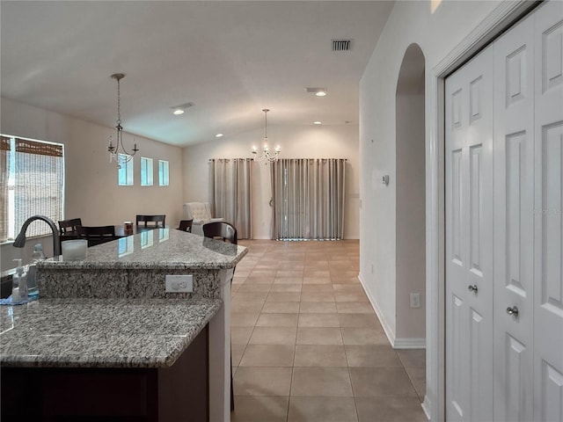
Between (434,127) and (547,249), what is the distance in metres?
1.06

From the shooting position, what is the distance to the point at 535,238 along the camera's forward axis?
1.29 metres

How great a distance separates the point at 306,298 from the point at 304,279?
3.44 ft

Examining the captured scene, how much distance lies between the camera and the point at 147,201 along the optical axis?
28.5 ft

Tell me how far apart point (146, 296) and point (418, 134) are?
244 cm

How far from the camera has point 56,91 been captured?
486cm

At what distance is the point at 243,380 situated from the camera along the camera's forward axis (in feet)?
8.81

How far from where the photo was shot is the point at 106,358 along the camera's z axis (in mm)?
1063

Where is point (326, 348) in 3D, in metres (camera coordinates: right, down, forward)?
(0.38, 1.17, 3.20)

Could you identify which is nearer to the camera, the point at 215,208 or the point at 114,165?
the point at 114,165

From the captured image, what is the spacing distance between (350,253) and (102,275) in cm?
673

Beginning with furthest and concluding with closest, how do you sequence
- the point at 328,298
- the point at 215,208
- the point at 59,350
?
the point at 215,208, the point at 328,298, the point at 59,350

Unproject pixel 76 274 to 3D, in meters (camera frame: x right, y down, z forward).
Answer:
(-0.88, 0.27, 1.63)

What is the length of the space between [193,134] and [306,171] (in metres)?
3.08

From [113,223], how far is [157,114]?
7.31 feet

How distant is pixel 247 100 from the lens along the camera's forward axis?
7.05 m

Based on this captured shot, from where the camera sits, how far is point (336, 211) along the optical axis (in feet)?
33.1

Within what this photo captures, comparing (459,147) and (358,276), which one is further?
(358,276)

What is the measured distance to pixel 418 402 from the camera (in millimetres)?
2373

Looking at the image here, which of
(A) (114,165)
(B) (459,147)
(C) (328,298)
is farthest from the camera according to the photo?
(A) (114,165)

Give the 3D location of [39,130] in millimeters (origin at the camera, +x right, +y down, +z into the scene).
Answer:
(-3386, -1124, 5277)

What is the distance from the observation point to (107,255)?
1.77 meters

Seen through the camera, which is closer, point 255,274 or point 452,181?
point 452,181
